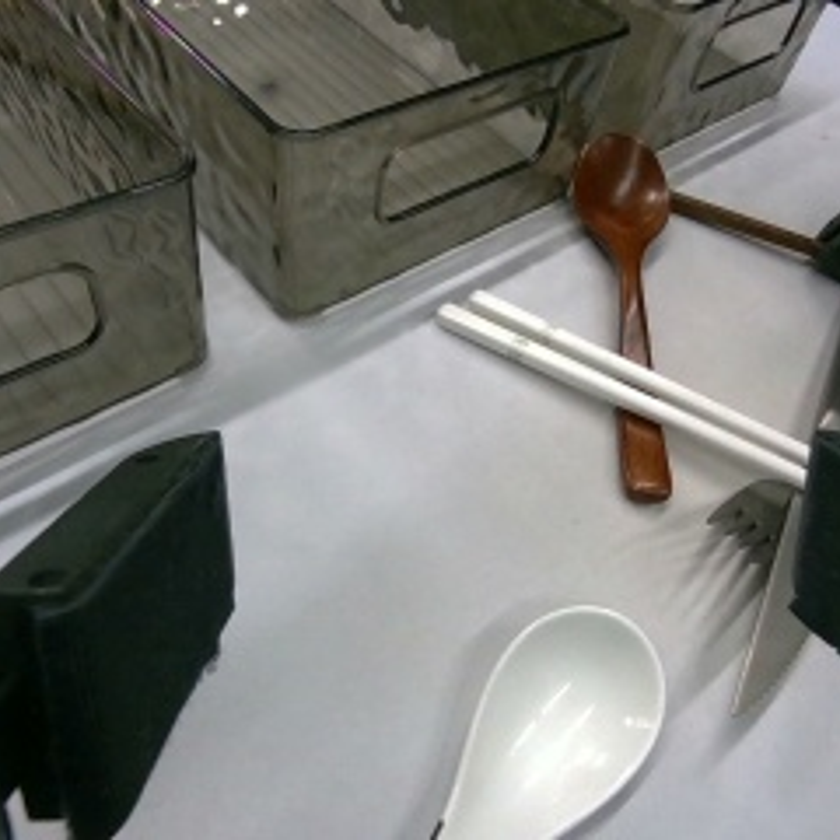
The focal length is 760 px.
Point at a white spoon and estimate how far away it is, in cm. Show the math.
Position in the image: (572, 708)
Opposite edges: (477, 708), (639, 764)
Size in the image = √((639 − 477)² + (764 − 708)²) = 171 px
Physical size ≈ 4.2 cm
Distance from the camera = focal length × physical size ÷ size in the image = 760 × 4.2 ÷ 171 = 18.7 cm
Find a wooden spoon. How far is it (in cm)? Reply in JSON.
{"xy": [621, 194], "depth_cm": 31.8}
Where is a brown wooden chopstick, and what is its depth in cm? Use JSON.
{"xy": [687, 208], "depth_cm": 34.3}
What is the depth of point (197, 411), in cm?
24.1
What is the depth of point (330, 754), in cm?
18.9
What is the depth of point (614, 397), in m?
0.265
